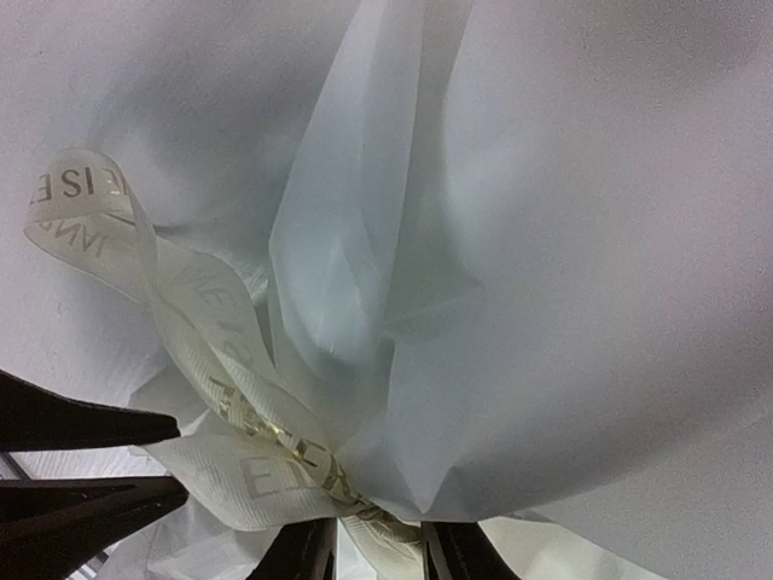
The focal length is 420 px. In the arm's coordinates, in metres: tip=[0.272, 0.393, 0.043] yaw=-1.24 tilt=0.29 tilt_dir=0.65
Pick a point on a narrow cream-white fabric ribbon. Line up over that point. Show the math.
Narrow cream-white fabric ribbon: at (274, 476)
Going straight down, the gripper lands at: (394, 430)
Offset right in the picture ≈ -0.024 m
Offset up in the picture ≈ 0.014 m, ignoring height (the point only appears below the landing spot because of the viewpoint)
Picture right, in the arm's axes = (cos(yaw), sin(yaw)) = (cos(-1.24), sin(-1.24)) = (0.325, -0.946)
Picture up, in the arm's axes = (-sin(yaw), cos(yaw)) = (0.946, 0.325)
Move = offset right * picture right + offset up * picture up = -0.024 * (0.325, -0.946) + 0.014 * (0.946, 0.325) = (0.005, 0.027) m
New position = tip + move = (0.272, 0.393) + (0.005, 0.027) = (0.277, 0.420) m
Distance to move = sqrt(0.005^2 + 0.027^2) = 0.027 m
Lined up before the move (within 0.02 m)? 0.027 >= 0.02, so no
